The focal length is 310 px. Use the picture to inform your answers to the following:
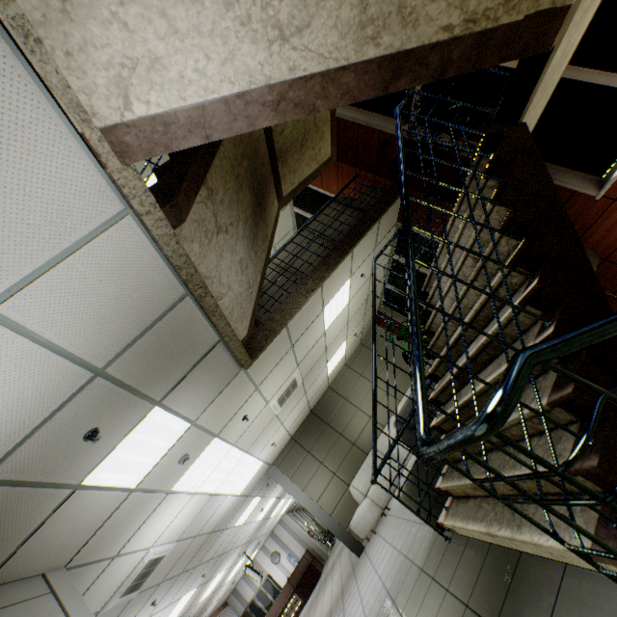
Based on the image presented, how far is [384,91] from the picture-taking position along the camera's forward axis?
80.6 inches

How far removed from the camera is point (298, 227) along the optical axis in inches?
414

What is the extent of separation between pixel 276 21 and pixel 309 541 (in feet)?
72.8

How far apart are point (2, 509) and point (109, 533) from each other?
1.94 m

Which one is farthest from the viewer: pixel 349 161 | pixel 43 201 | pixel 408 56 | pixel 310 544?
pixel 310 544

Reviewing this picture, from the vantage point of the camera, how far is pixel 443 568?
123 inches

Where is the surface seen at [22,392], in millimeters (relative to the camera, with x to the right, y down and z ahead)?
(-1991, 587, 2148)

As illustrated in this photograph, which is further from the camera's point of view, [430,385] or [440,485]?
[430,385]

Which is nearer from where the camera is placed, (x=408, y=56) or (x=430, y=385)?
(x=408, y=56)

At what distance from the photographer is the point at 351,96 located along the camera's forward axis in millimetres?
2004

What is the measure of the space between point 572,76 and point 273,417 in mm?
7673

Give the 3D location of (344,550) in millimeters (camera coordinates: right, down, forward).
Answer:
(1393, 9345, 11891)

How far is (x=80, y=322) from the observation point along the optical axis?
223 cm

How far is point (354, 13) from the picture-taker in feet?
5.45

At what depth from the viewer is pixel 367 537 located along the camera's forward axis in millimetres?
8180

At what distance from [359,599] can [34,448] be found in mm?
6084

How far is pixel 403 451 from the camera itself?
334 inches

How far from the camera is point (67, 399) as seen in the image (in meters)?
2.49

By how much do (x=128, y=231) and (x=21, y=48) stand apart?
3.37 ft

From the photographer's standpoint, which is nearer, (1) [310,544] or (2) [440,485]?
(2) [440,485]

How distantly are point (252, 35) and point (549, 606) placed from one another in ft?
11.2

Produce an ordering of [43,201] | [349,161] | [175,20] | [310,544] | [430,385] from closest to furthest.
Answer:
1. [175,20]
2. [43,201]
3. [430,385]
4. [349,161]
5. [310,544]

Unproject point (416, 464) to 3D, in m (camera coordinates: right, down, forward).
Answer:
(1.30, 1.87, 3.70)
